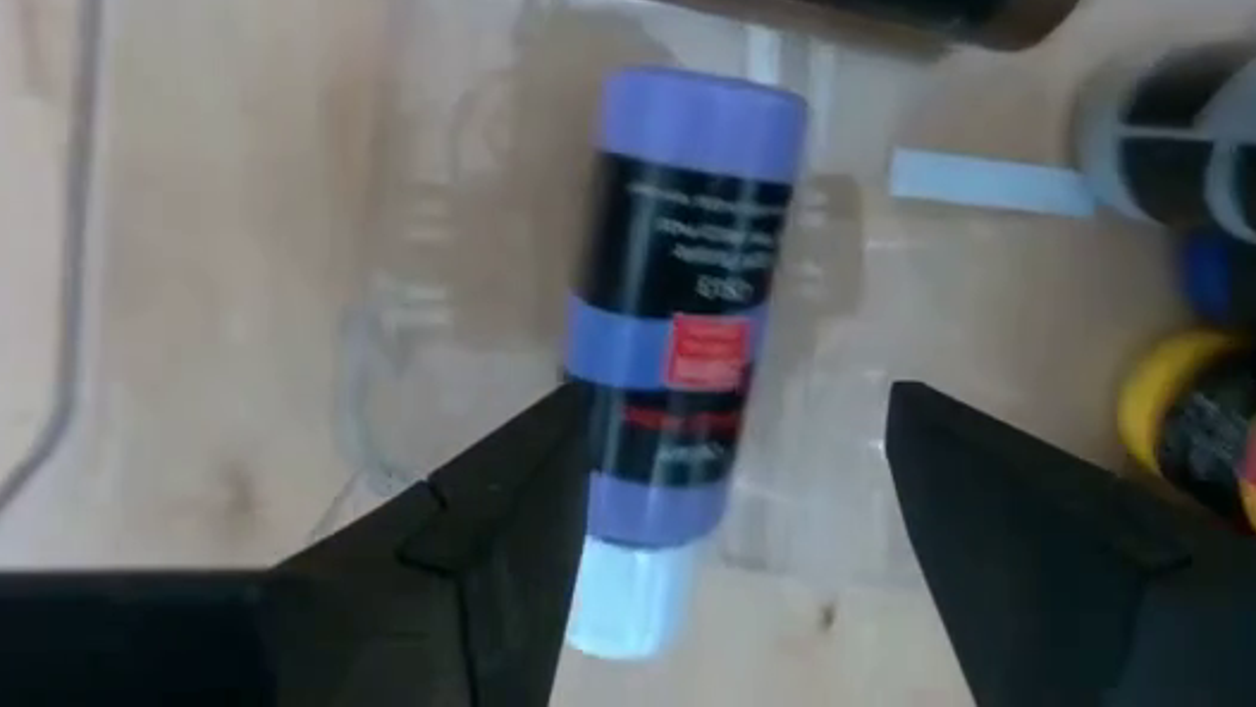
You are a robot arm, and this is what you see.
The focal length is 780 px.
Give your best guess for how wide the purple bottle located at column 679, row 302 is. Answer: Looks like 30 mm.
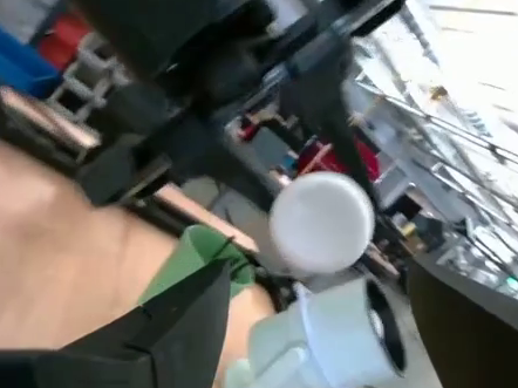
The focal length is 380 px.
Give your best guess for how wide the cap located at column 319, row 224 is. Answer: Looks like 33 mm.
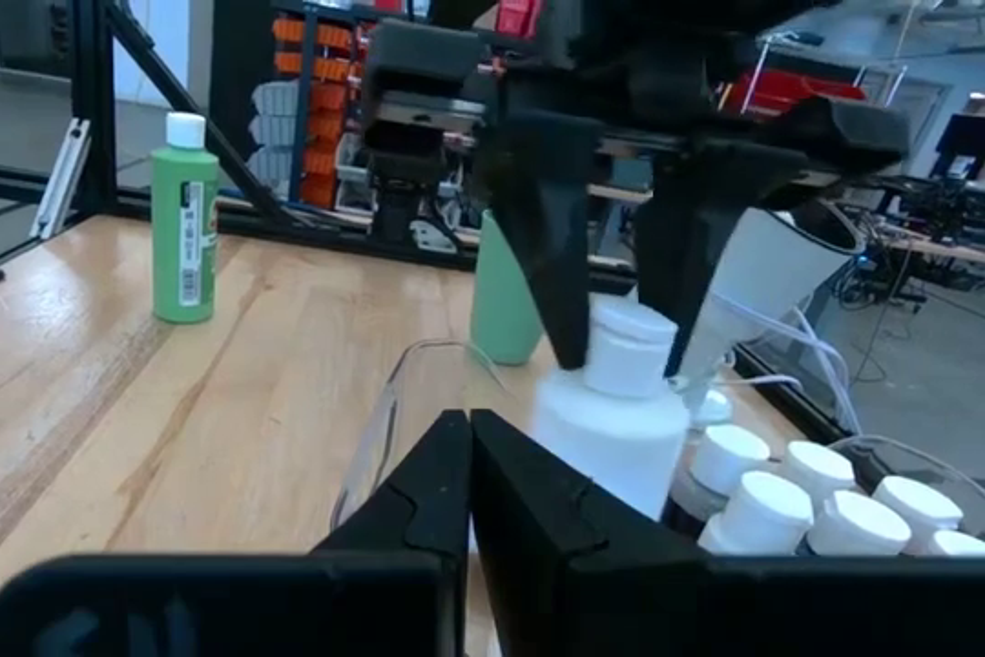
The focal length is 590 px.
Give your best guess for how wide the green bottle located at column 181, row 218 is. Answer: Looks like 48 mm.
